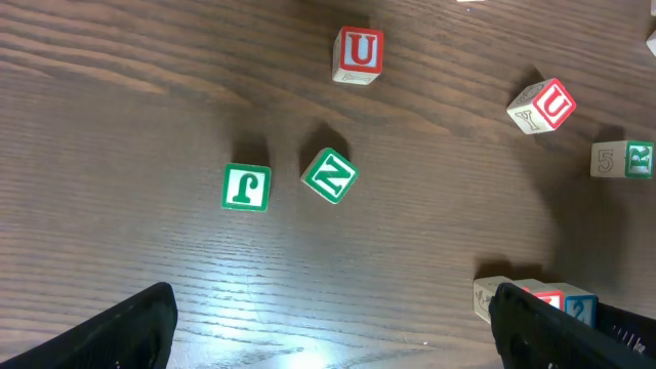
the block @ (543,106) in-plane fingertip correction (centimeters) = right: 16.5, up: 1.5
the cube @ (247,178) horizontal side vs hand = left
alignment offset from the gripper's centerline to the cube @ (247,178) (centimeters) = left: 5.4, down: 2.1
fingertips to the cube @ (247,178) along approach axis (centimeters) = 12.9
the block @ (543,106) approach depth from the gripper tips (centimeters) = 18.5
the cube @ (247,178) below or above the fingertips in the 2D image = above
